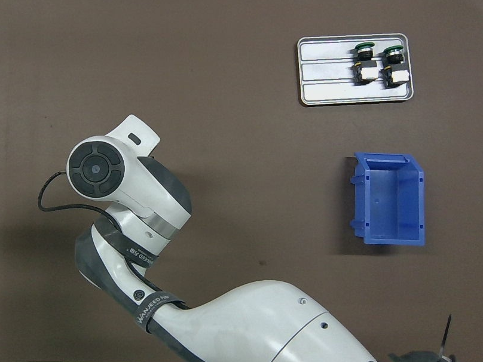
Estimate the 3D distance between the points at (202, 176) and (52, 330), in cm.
43.2
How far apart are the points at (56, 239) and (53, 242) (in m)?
0.008
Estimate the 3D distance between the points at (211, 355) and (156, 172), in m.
0.228
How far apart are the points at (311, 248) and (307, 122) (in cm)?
26.2
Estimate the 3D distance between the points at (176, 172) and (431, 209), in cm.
53.3
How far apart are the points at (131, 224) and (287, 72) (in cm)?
53.0
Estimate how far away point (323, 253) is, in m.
0.839
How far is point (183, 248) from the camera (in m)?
0.840
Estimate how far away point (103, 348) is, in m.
0.818
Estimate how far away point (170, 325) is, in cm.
45.9
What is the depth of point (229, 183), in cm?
85.0
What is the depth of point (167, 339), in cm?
45.7
